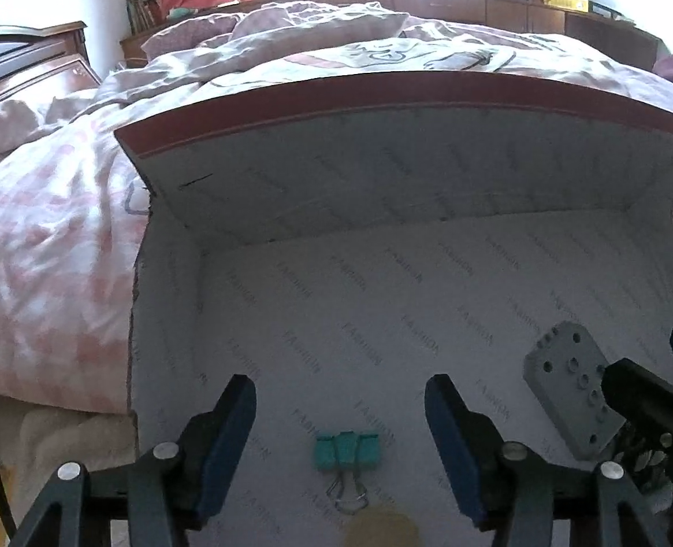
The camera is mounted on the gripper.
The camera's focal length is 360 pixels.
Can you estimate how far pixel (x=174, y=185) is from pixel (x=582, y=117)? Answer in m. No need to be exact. 0.17 m
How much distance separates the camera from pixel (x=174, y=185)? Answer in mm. 128 mm
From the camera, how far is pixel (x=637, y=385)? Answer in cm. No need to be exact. 8 cm
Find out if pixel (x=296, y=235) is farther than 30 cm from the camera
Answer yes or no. no
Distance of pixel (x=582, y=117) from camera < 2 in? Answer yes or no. no
